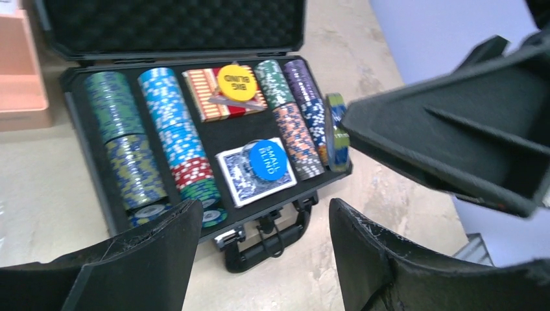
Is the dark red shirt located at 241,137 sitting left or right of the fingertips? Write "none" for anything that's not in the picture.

none

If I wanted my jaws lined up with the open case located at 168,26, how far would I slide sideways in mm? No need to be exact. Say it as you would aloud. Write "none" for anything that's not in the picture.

left one hundred twenty-four millimetres

